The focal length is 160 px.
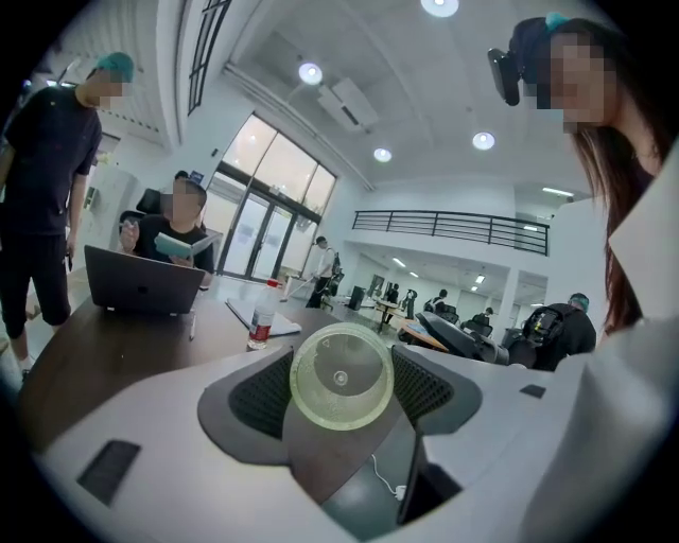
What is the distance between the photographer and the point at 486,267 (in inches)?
134.00

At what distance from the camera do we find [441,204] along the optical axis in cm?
429.8

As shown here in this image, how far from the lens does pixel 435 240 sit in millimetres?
4160

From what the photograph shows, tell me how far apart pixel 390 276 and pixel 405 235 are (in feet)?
10.97

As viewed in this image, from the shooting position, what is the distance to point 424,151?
4.09 metres

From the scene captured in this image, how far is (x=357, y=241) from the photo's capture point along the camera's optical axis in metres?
5.95

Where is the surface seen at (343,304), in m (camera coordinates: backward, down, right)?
(-6.592, 1.480, 0.039)

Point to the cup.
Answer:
[342, 396]

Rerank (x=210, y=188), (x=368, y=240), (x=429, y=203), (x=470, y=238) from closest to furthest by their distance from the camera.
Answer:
(x=210, y=188), (x=470, y=238), (x=429, y=203), (x=368, y=240)

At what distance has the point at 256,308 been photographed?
433 mm

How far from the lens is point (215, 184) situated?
9.964ft

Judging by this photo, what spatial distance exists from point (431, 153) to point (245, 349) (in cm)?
620.9

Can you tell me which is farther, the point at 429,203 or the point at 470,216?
the point at 429,203

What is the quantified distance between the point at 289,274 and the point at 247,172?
3.22 metres

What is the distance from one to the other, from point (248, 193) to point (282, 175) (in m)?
1.19

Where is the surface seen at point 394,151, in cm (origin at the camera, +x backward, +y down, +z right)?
(-459.4, -402.5, 175.6)

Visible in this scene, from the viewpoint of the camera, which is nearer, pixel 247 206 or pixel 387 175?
pixel 247 206

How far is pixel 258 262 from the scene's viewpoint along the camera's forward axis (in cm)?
431.0
